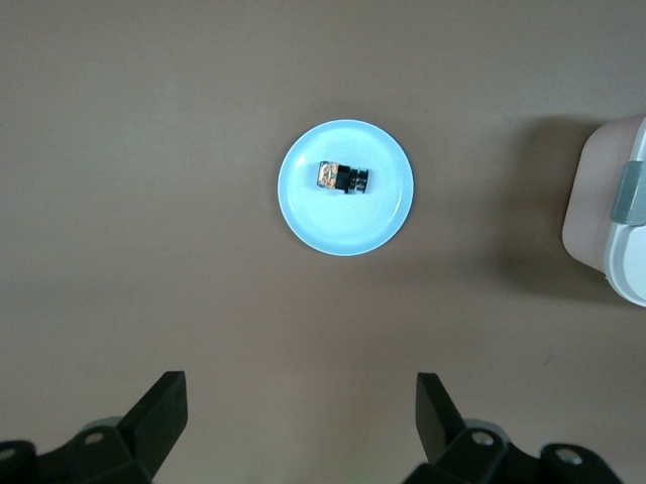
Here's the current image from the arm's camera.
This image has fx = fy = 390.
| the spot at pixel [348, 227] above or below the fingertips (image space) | above |
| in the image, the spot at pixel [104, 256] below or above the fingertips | above |
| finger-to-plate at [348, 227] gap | 41 cm |
